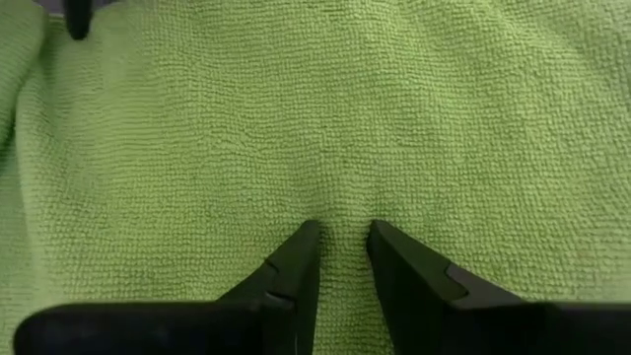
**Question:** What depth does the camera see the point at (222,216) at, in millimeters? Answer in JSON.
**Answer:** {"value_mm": 109}

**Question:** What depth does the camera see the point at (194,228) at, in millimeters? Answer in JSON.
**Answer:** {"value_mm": 110}

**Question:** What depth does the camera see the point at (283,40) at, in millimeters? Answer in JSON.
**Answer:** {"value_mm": 119}

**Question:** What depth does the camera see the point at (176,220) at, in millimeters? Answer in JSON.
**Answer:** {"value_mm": 111}

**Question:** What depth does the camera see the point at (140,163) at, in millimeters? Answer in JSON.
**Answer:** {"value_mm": 115}

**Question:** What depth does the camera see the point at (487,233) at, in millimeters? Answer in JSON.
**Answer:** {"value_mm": 102}

